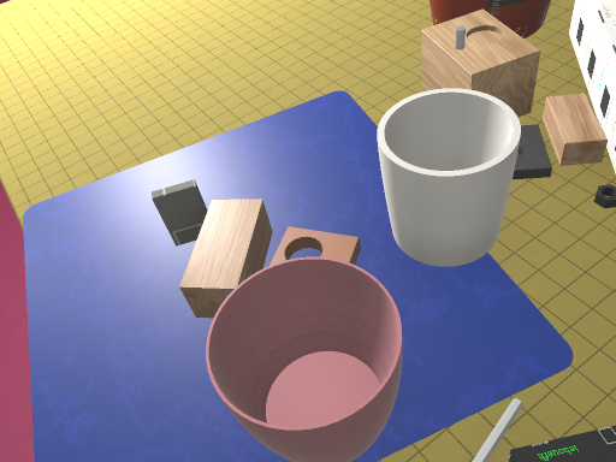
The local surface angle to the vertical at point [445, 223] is 3 degrees.
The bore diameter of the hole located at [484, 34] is 3.2 cm.
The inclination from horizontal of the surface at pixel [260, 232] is 89 degrees.
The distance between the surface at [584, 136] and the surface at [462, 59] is 11.6 cm.
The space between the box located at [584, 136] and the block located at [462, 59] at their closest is 1.3 cm.
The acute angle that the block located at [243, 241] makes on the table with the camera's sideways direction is 81 degrees.
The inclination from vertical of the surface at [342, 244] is 90 degrees.
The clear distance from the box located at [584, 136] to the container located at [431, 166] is 7.1 cm.
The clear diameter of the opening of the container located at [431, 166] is 8.1 cm.
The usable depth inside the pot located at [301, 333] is 8.1 cm.
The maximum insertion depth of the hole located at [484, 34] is 0.5 cm.
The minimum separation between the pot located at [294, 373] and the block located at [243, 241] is 4.3 cm.
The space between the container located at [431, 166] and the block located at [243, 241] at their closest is 9.4 cm.
